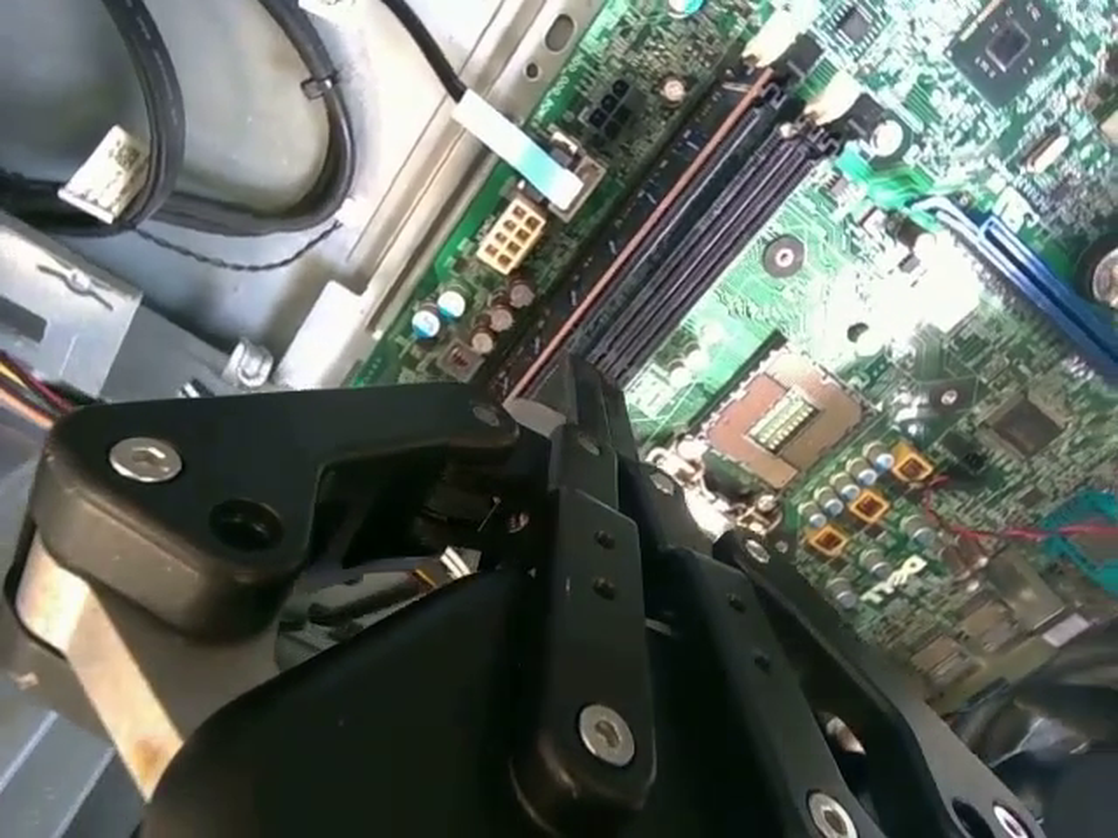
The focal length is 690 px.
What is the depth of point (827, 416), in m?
0.220
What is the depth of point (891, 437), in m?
0.225
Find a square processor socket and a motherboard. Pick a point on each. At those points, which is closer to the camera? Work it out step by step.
Square processor socket: pixel (790, 414), depth ≈ 22.1 cm
Motherboard: pixel (832, 252), depth ≈ 19.7 cm
Comparison: 19.7 < 22.1
Closer to the camera: motherboard
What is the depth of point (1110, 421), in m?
0.223
